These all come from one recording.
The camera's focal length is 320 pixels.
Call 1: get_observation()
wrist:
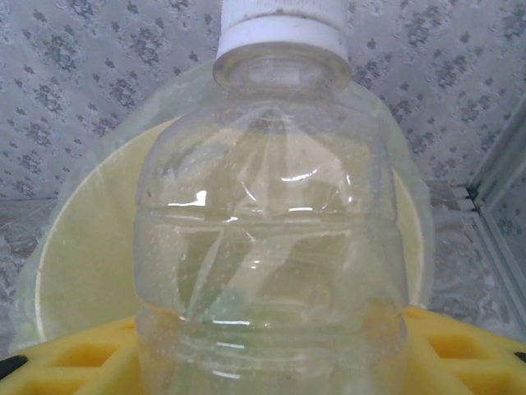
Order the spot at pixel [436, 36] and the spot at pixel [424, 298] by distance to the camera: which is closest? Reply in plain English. That's the spot at pixel [424, 298].
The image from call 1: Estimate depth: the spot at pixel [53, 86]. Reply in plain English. I'd estimate 45.9cm.
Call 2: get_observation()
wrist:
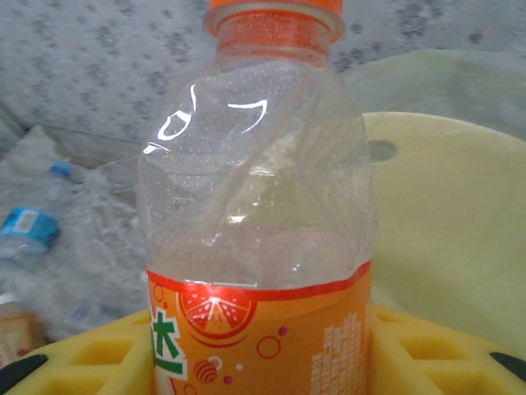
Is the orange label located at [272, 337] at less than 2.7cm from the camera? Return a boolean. False
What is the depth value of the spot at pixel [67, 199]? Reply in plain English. Maybe 59.8cm.
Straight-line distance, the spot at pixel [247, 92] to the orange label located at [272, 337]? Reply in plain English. ~5.5cm
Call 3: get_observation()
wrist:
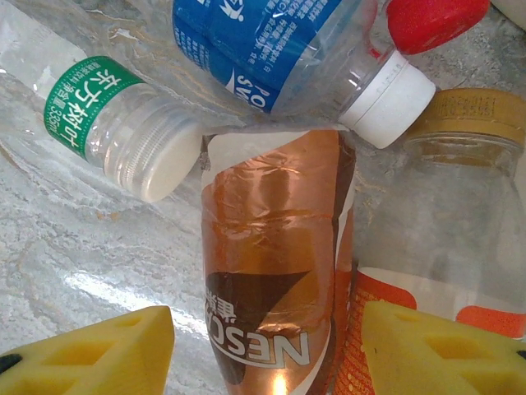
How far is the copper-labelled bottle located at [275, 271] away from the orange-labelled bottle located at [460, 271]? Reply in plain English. About 10.8cm.
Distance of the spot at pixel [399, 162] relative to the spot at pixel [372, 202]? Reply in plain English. Approximately 2.3cm.
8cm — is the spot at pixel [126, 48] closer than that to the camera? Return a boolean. False
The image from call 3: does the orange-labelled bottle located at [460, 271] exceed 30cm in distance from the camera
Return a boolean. False
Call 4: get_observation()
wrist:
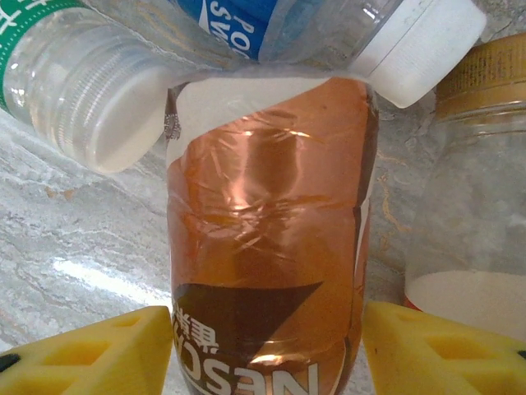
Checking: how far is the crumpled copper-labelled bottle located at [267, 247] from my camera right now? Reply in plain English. It's about 6.6cm away.
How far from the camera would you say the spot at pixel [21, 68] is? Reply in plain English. That's 7.9cm.
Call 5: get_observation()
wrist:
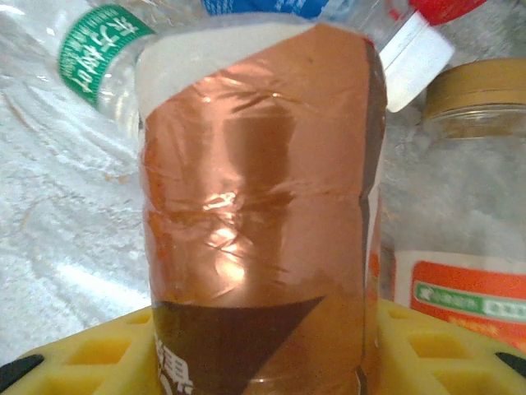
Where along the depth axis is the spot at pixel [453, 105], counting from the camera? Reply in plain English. About 12.0cm from the camera.
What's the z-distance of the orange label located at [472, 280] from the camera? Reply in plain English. Close to 9.9cm.
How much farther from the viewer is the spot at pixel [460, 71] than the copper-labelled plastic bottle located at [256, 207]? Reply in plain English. Estimated 6.1cm.
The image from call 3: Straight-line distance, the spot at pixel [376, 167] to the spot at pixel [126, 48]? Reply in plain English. roughly 13.6cm
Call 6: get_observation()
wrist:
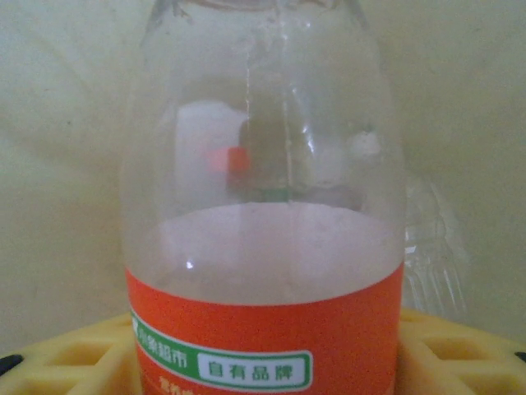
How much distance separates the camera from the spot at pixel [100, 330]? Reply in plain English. Roughly 7.5cm from the viewpoint.
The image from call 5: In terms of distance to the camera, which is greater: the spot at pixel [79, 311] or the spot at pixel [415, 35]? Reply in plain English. It would be the spot at pixel [79, 311].
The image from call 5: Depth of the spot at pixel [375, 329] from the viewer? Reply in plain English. 6.9cm.
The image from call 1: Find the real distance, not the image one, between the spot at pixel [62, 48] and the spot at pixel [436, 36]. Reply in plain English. I'd say 48.2cm.
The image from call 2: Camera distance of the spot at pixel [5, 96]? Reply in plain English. About 67.2cm.
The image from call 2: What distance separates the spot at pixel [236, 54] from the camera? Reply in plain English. 8.0cm from the camera.
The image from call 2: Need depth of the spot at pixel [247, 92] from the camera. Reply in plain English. Around 7.8cm.
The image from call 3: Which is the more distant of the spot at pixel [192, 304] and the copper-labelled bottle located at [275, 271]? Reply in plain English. That would be the spot at pixel [192, 304].
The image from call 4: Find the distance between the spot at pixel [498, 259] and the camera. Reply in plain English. Estimated at 12.5cm.
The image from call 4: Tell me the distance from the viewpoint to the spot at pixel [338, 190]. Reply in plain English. 6.7cm, roughly.
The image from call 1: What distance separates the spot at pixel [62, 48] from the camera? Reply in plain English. That's 41.7cm.
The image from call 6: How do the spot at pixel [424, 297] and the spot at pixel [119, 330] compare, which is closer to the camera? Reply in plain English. I'd say the spot at pixel [119, 330].
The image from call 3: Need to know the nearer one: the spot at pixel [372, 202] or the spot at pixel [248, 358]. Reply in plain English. The spot at pixel [248, 358] sits closer.
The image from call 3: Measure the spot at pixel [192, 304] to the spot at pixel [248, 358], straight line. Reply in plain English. Roughly 6.6cm in a straight line.
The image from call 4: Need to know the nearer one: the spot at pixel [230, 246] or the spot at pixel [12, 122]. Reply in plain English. Closer: the spot at pixel [230, 246]
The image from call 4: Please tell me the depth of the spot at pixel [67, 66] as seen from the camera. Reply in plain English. Depth: 7.9cm.
